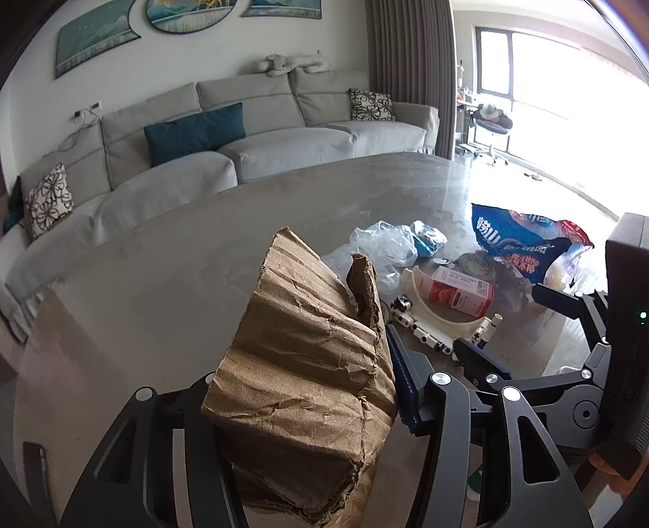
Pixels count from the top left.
How far into the scene is the crumpled cardboard, counting from the camera? No need to be exact.
Answer:
7 centimeters.
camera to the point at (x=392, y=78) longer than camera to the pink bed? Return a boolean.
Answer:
I can't see the pink bed here.
Find the distance between the point at (x=201, y=207) and the camera. No need to be exact.
Answer:
51 centimeters.
